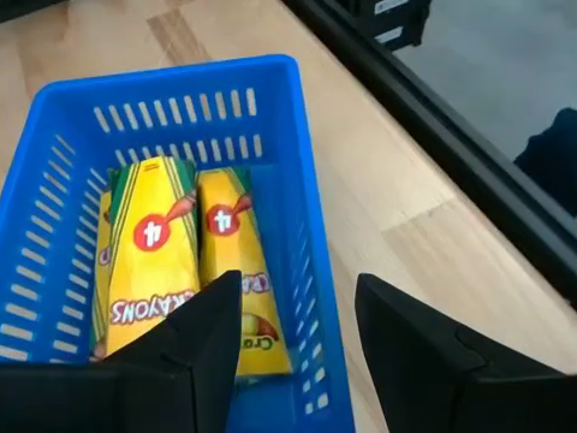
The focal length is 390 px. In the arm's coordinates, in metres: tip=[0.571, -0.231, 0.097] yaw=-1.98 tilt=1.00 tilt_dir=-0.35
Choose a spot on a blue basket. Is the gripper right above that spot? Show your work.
Blue basket: pixel (214, 113)
Where the gripper would land: (299, 339)
Error right in the image ≈ -0.034 m
Error up in the image ≈ 0.105 m
Image right, in the arm's axes = (cos(yaw), sin(yaw)) = (cos(-1.98), sin(-1.98)) = (-0.398, -0.917)
Image up, in the arm's axes = (-sin(yaw), cos(yaw)) = (0.917, -0.398)
Move = error right · image right + error up · image up = -0.034 · (-0.398, -0.917) + 0.105 · (0.917, -0.398) = (0.110, -0.011) m
Target = tip + move = (0.571, -0.231) + (0.110, -0.011) = (0.681, -0.242) m
Length of the move = √(0.110² + (-0.011)²) = 0.111 m
Lined up (within 0.02 m)? 0.111 ≥ 0.02, so no
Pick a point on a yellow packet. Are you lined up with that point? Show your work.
Yellow packet: pixel (153, 284)
Where the gripper would land: (299, 339)
Error right in the image ≈ -0.052 m
Error up in the image ≈ 0.016 m
Image right, in the arm's axes = (cos(yaw), sin(yaw)) = (cos(-1.98), sin(-1.98)) = (-0.398, -0.917)
Image up, in the arm's axes = (-sin(yaw), cos(yaw)) = (0.917, -0.398)
Move = error right · image right + error up · image up = -0.052 · (-0.398, -0.917) + 0.016 · (0.917, -0.398) = (0.035, 0.041) m
Target = tip + move = (0.571, -0.231) + (0.035, 0.041) = (0.606, -0.190) m
Length of the move = √(0.035² + 0.041²) = 0.054 m
Lined up (within 0.02 m)? 0.054 ≥ 0.02, so no
